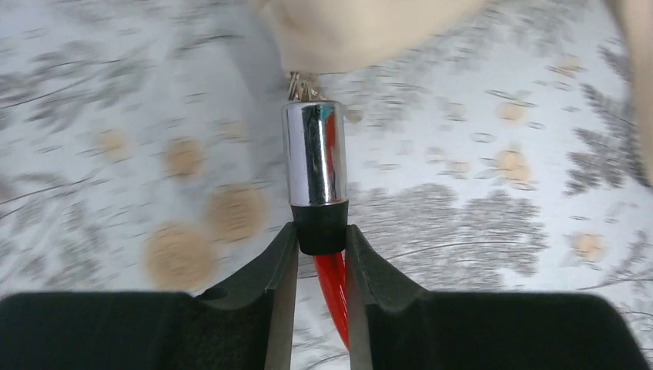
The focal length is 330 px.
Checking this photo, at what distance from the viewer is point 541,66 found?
15.5 cm

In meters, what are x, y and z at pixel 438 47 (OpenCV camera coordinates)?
(0.052, -0.067, 0.155)

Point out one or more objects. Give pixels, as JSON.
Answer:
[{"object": "small metal ring", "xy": [303, 85]}]

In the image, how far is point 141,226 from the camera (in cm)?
17.5

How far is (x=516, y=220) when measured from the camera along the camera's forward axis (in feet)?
0.547

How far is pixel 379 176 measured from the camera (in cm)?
16.6

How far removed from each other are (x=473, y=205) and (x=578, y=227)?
5.5cm

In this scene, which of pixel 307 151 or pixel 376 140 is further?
pixel 376 140

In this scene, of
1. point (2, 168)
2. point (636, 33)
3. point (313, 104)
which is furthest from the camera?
point (2, 168)

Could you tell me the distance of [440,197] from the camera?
167 millimetres

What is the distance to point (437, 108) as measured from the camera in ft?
0.524

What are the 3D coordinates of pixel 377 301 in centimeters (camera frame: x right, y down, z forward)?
(1.0, 2.3, 6.7)

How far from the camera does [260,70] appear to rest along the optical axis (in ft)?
0.526

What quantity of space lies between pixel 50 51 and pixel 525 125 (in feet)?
0.776

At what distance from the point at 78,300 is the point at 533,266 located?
0.631 ft

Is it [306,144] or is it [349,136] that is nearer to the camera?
[306,144]

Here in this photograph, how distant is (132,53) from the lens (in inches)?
6.35

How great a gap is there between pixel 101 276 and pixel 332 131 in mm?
155
